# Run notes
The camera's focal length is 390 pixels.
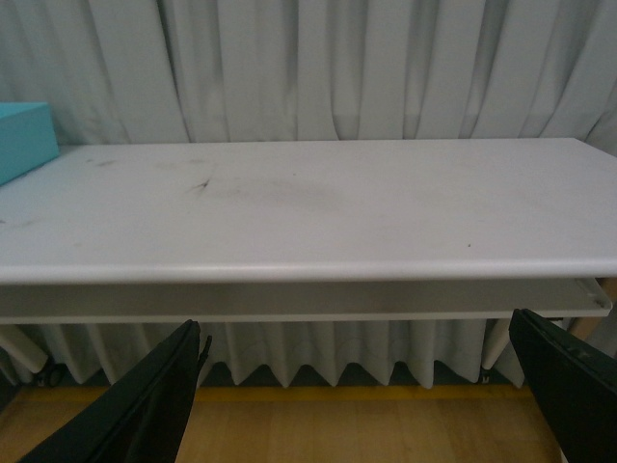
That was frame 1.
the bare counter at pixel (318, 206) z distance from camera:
53.2 cm.
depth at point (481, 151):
70.6 cm.
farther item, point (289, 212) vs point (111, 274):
Point (289, 212).
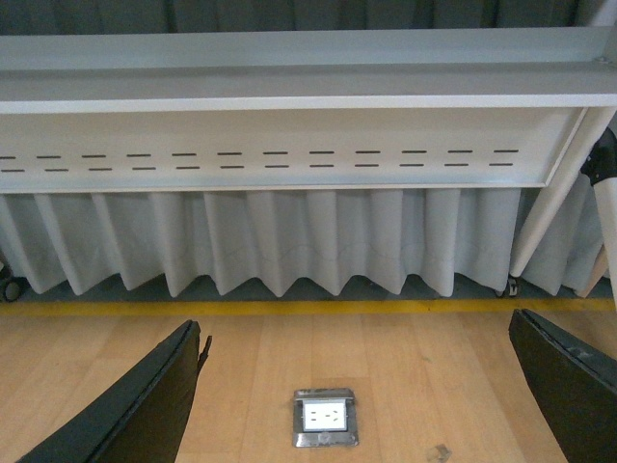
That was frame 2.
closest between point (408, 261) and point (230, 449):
Point (230, 449).
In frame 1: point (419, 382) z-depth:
95.0 cm.
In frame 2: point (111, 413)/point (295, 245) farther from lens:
Point (295, 245).
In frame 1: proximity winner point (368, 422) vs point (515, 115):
Point (515, 115).
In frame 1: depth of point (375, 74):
67.2 cm.
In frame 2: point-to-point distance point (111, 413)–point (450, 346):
87.9 cm.
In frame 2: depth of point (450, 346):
84.6 cm.
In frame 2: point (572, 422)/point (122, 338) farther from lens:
Point (122, 338).
